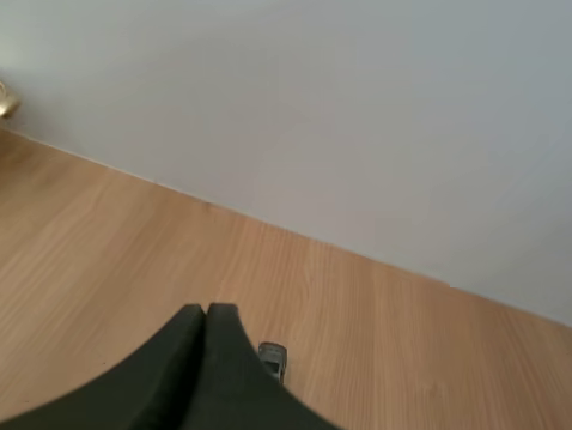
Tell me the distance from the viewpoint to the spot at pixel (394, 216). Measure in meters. 0.540 meters.
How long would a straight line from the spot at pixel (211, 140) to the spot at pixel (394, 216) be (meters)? 0.227 meters.
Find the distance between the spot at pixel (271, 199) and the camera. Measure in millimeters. 555 millimeters.
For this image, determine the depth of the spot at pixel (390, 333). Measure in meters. 0.484 meters.
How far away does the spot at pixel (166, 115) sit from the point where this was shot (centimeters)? 51.7 centimeters.
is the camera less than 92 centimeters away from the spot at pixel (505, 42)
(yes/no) Yes.
